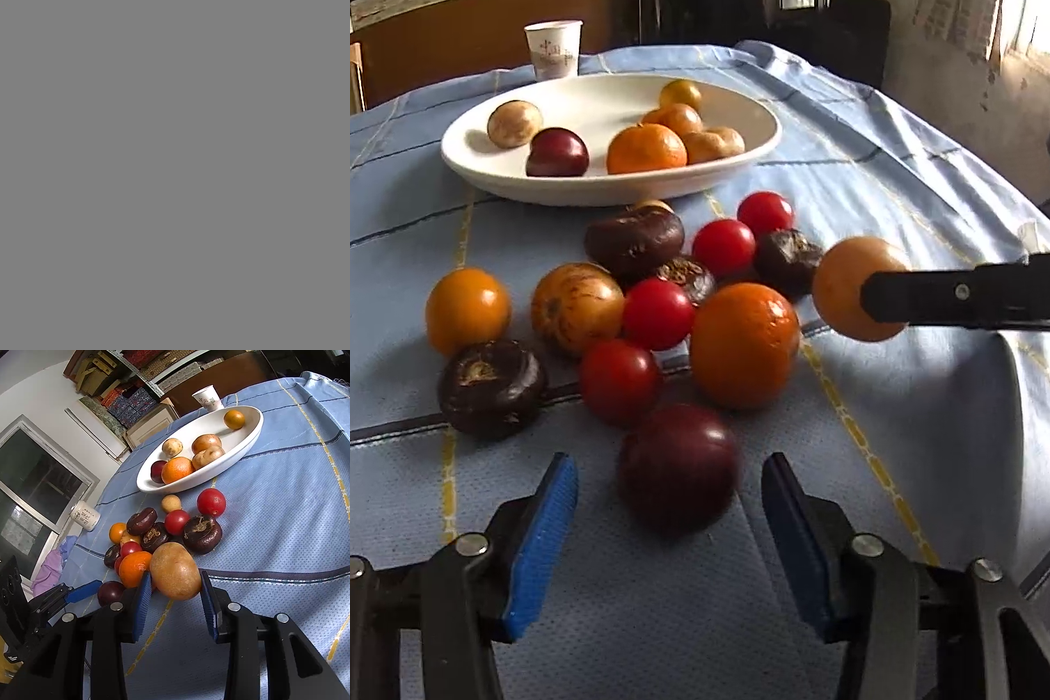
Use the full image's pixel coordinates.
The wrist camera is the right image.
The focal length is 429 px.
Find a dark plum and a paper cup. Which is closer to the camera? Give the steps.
Dark plum: at (678, 467), depth ≈ 11.2 cm
Paper cup: at (553, 50), depth ≈ 41.2 cm
Compare the depths: 11.2 < 41.2
Closer to the camera: dark plum
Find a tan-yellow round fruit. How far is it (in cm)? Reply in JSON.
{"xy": [848, 286], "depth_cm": 15.4}
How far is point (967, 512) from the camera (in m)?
0.129
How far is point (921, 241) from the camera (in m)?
0.256
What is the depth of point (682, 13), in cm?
99.0
